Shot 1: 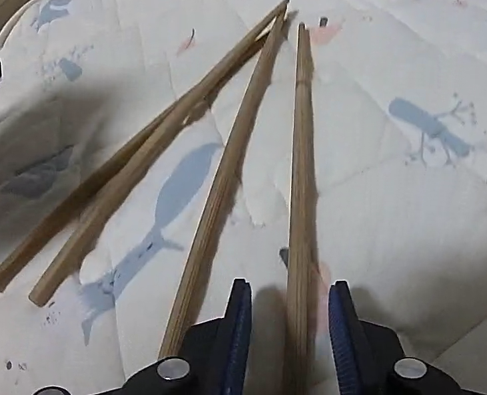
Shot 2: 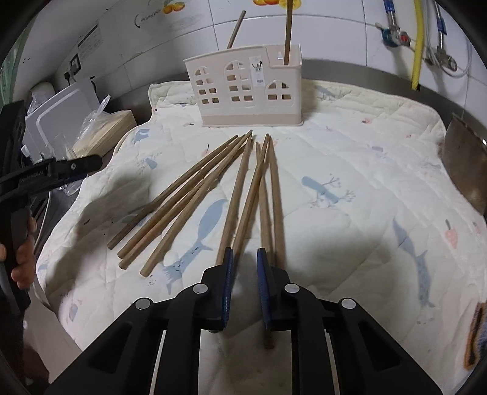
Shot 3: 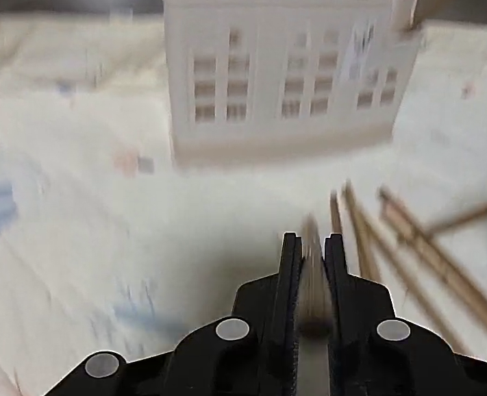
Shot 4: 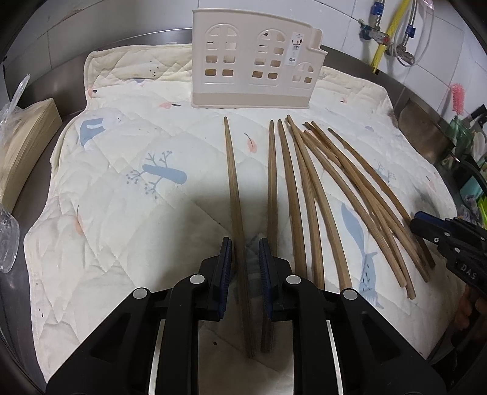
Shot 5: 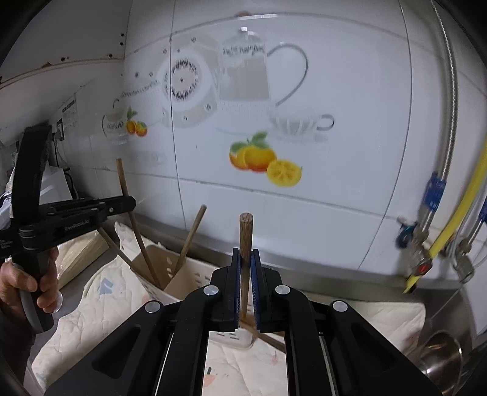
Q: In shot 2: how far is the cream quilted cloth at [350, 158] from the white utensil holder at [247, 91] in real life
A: approximately 18.7 cm
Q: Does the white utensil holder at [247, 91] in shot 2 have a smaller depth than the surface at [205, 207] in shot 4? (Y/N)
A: N
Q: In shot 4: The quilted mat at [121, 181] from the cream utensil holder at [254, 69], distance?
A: approximately 20.5 cm
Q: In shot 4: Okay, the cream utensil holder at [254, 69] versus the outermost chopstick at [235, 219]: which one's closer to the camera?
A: the outermost chopstick
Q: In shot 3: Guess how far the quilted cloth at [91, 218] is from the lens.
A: approximately 28.7 cm
